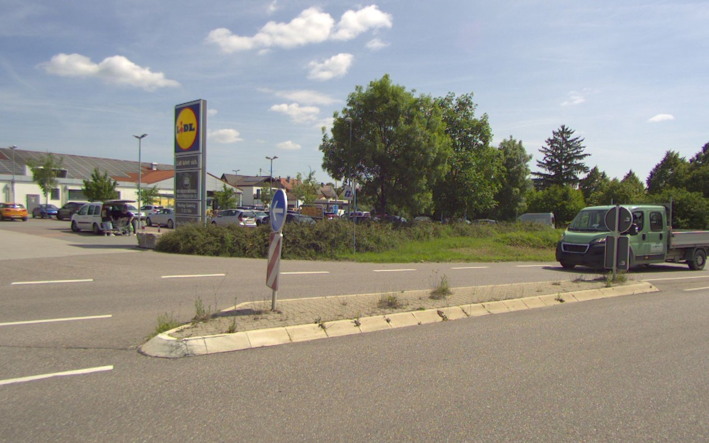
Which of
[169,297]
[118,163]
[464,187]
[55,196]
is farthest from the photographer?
[118,163]

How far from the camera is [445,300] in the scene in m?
7.15

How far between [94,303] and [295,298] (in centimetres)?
326

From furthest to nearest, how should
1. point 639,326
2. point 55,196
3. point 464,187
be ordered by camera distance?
1. point 55,196
2. point 464,187
3. point 639,326

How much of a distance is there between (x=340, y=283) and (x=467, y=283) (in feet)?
8.84

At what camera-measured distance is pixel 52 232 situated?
2238 cm

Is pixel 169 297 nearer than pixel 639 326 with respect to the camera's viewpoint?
No

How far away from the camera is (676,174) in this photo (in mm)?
47467

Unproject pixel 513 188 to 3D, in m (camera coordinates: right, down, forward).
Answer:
(12.99, -2.59, 37.31)

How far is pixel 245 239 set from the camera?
1631 centimetres

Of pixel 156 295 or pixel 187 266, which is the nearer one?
pixel 156 295

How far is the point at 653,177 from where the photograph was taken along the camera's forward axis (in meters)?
52.1

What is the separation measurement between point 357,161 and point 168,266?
12547 millimetres

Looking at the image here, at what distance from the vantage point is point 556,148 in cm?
7818

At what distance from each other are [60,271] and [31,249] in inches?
234

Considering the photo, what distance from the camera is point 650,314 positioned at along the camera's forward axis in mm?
7275

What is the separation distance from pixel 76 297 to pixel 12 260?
20.9 ft

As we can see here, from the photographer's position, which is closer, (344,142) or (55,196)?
(344,142)

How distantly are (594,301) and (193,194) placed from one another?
50.1 ft

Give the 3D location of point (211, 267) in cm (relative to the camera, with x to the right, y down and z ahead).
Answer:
(-379, 118, 1167)

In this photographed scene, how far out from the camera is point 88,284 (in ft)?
28.8

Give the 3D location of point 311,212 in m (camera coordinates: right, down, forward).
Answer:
(-1.85, -0.37, 18.73)

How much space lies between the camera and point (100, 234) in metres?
22.3
